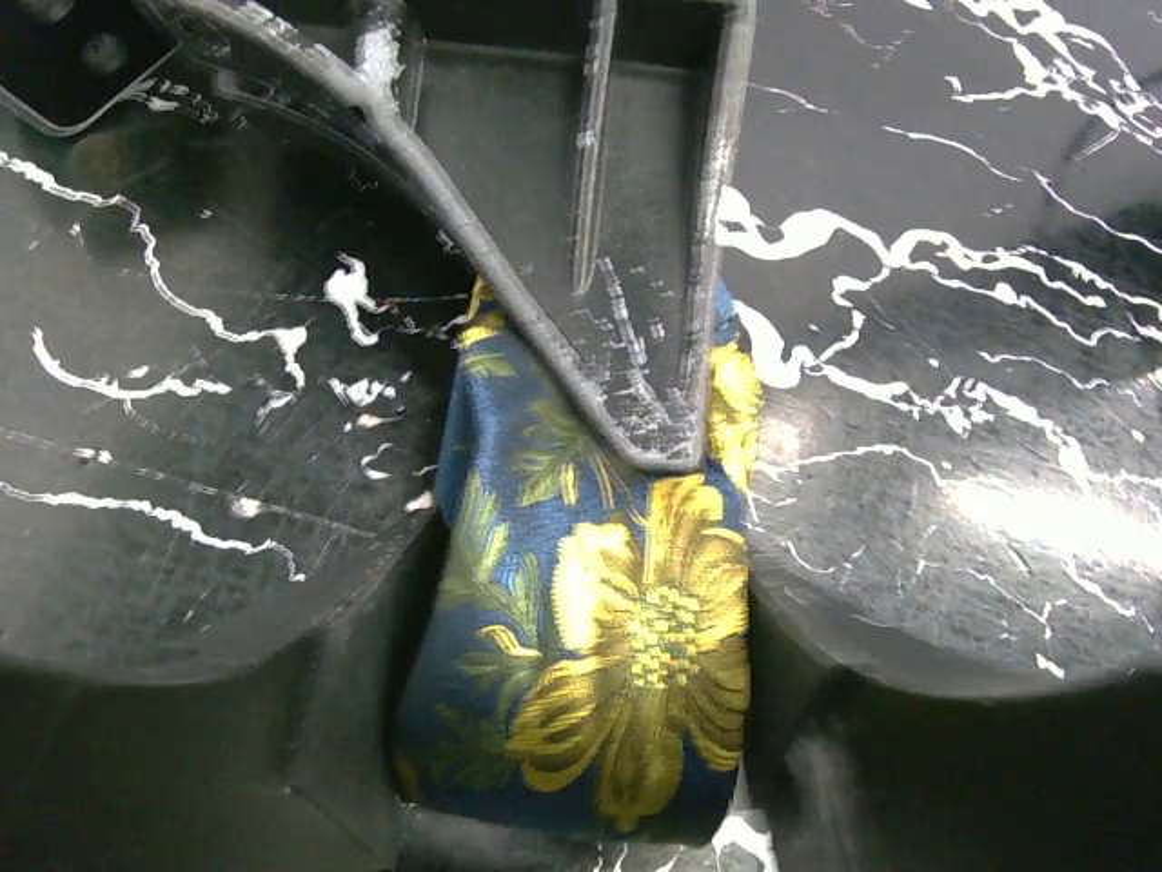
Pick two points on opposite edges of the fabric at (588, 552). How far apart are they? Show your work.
Real size ≈ 4.6 cm
Endpoints: (453, 532), (748, 576)
Size in the image = √((748 - 453)² + (576 - 532)²) = 298 px
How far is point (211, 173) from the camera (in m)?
0.169
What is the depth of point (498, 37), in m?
0.121
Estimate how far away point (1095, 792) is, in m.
0.040
